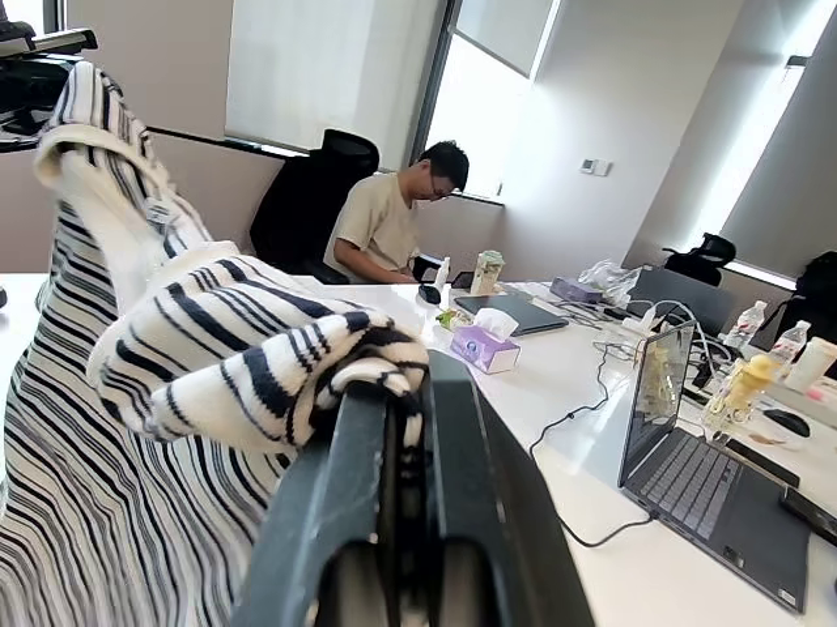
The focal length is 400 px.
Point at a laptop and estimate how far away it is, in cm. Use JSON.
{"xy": [730, 499], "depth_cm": 69.3}
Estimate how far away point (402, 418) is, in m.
0.066
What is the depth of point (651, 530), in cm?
58.1
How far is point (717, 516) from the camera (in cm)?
64.0
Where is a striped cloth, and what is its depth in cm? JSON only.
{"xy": [175, 340], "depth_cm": 9.4}
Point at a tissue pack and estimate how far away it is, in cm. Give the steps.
Position in the image: (475, 345)
Edges: (454, 336), (514, 364)
Apparent size = sqrt((514 - 454)**2 + (364 - 336)**2) = 66 px
Actual size ~ 15.7 cm
Distance from the camera = focal length * actual size / apparent size = 400 * 15.7 / 66 = 95.2 cm
